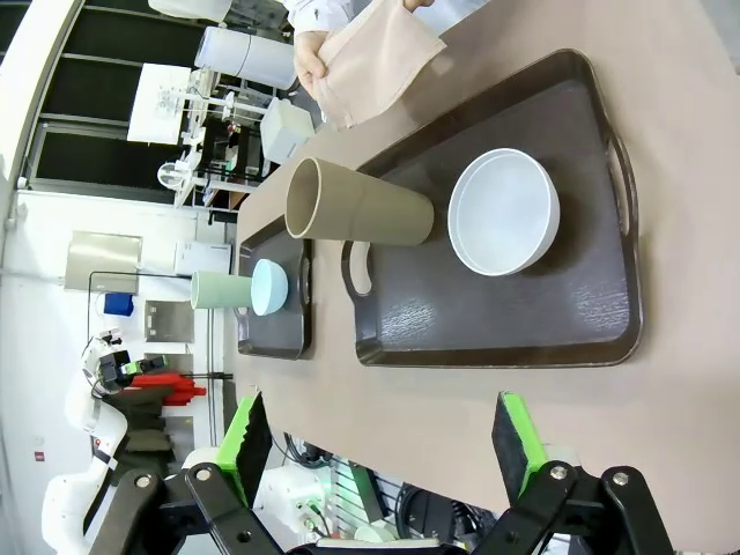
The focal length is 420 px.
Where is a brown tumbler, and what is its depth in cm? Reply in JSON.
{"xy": [360, 208], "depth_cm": 43.0}
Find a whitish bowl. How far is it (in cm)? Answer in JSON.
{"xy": [505, 211], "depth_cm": 38.6}
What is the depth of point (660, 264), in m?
0.282
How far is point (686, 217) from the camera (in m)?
0.264
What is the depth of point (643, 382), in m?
0.288
